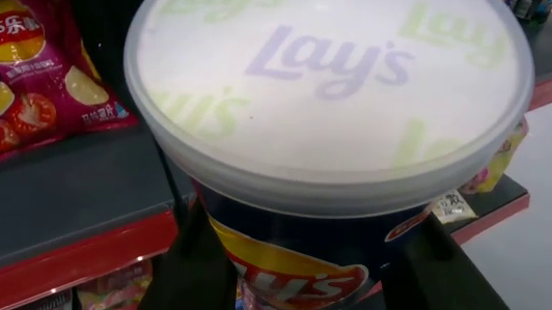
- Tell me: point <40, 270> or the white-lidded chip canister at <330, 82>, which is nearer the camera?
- The white-lidded chip canister at <330, 82>
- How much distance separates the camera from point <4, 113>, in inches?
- 14.8 inches
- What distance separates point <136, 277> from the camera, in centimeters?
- 68.6 centimeters
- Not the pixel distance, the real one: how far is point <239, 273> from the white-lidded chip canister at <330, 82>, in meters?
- 0.050 meters
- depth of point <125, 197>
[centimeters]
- 32.6 centimeters
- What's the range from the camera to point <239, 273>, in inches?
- 3.2 inches
